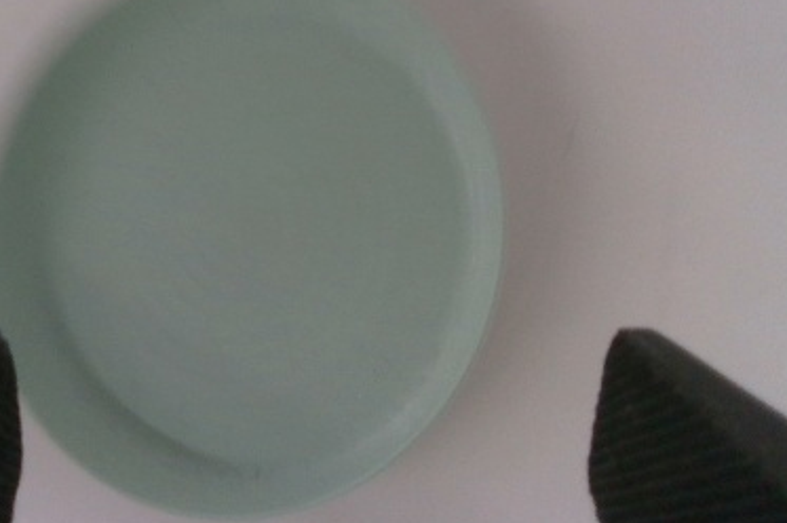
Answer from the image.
Input: How far off is the mint green bowl at pixel (252, 230) from whoever took this picture?
A. 77 cm
B. 35 cm
Output: B.
